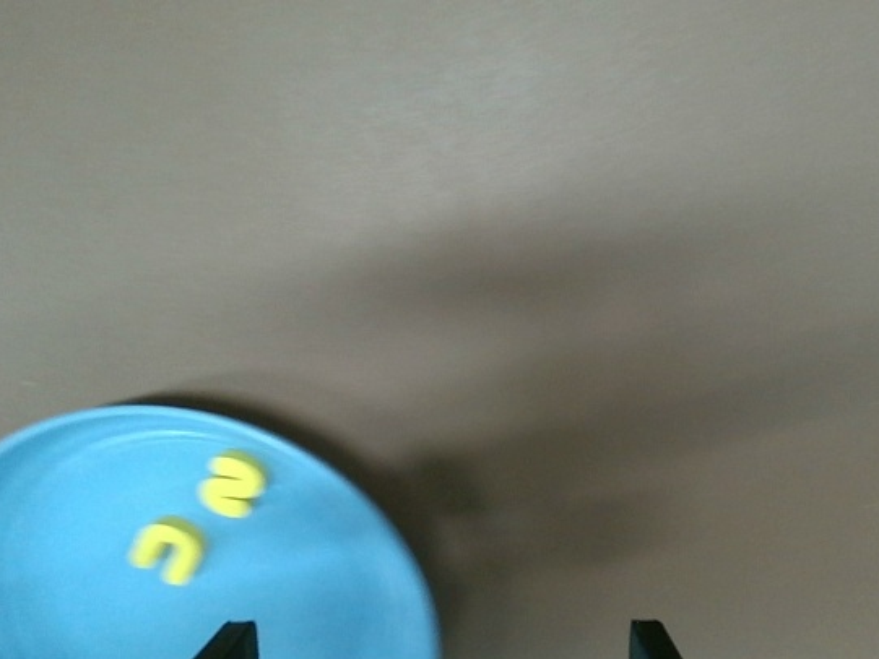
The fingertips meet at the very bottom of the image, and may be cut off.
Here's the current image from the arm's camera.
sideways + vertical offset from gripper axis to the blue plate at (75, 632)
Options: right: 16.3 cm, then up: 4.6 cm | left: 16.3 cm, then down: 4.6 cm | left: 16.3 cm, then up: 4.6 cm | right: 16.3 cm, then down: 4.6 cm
left: 16.3 cm, then down: 4.6 cm
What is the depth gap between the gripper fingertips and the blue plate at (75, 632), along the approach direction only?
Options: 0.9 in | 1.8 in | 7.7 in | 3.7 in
3.7 in
